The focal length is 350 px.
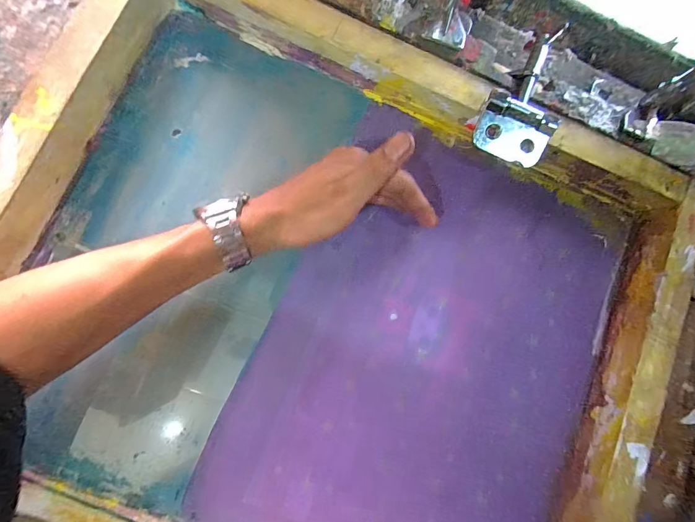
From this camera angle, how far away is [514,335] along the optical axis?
33.3 centimetres

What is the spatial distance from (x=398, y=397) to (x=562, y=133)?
0.27 meters

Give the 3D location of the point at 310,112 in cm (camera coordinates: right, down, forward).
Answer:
(-3.5, -13.8, 32.7)

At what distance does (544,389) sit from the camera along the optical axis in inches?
12.92

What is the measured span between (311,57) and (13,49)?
0.25 meters

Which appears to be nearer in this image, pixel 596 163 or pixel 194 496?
pixel 194 496

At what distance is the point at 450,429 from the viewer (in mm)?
313

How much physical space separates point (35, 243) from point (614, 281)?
51.4 centimetres

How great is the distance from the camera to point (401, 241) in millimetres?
326

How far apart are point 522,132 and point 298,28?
20.5cm

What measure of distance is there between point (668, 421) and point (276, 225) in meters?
0.42

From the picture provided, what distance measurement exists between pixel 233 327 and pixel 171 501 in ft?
0.46

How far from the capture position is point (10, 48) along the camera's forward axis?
0.987 ft

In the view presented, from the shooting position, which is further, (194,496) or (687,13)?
(687,13)

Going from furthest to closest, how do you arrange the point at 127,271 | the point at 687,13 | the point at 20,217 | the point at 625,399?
the point at 687,13 → the point at 625,399 → the point at 20,217 → the point at 127,271

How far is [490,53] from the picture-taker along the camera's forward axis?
0.30 metres

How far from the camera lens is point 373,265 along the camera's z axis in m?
0.32

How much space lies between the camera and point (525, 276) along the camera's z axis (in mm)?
343

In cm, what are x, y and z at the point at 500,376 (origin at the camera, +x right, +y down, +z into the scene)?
(14.1, 10.6, 32.5)

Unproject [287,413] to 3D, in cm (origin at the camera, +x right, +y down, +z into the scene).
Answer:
(-5.0, 12.9, 29.7)

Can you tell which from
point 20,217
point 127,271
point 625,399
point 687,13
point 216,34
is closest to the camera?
point 127,271

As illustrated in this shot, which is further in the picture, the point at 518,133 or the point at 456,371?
the point at 456,371

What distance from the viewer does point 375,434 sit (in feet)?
1.00
